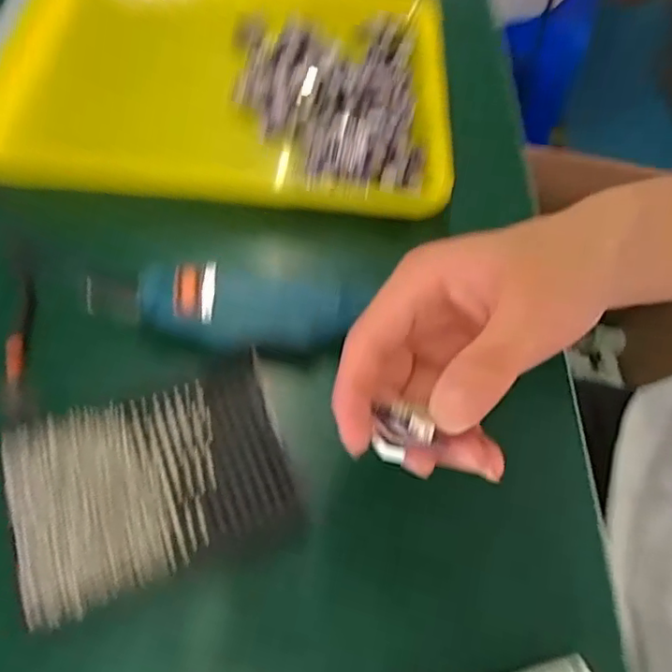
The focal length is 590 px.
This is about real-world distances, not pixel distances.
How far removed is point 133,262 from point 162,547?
0.555ft

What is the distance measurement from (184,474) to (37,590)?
79 millimetres

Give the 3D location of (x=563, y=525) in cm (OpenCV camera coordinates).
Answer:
(15.0, 12.4, 41.4)

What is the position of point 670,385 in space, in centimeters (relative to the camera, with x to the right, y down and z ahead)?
(26.8, 3.8, 49.9)

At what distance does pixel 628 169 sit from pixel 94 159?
774 mm

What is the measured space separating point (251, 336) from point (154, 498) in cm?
10.1

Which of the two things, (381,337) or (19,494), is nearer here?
(381,337)

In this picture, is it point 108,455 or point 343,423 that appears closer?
point 343,423

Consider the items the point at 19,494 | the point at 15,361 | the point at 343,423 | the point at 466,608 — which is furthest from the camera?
the point at 466,608

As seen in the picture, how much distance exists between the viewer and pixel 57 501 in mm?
276

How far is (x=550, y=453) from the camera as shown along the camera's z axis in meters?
0.428

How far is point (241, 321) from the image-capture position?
33.7cm

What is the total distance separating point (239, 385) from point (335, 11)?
373 mm

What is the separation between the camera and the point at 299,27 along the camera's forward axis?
1.482 feet

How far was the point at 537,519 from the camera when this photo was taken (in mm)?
417

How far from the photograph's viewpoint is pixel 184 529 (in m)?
0.287

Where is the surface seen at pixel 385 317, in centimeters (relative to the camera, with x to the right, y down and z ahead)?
(2.0, -0.8, 24.4)

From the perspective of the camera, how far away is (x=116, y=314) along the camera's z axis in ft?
1.092

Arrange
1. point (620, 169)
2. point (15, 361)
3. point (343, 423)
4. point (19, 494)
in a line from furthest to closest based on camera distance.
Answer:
1. point (620, 169)
2. point (15, 361)
3. point (19, 494)
4. point (343, 423)

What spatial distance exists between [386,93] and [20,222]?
28.6cm

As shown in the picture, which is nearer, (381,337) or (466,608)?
(381,337)

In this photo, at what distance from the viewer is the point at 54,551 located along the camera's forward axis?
26.5cm

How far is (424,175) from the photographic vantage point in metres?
0.402
